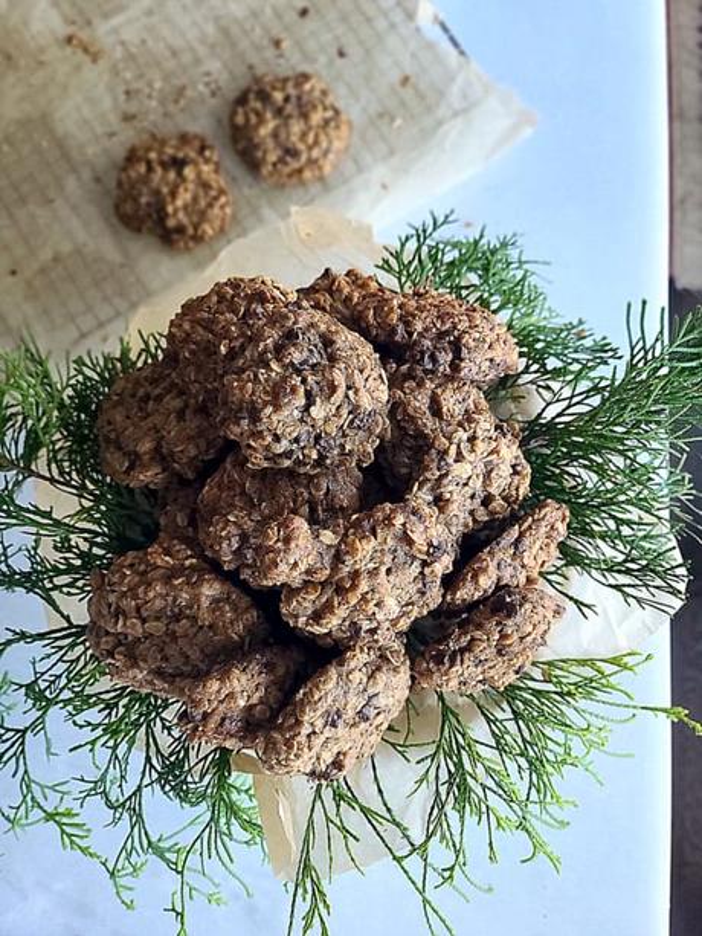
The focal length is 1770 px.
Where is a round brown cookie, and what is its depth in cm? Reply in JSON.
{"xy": [420, 325], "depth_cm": 72.4}
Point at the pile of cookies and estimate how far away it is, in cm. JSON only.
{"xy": [322, 518], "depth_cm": 70.1}
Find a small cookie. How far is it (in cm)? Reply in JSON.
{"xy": [167, 617], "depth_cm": 71.2}
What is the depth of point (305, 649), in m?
0.733
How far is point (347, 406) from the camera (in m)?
0.683
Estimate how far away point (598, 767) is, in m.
0.925
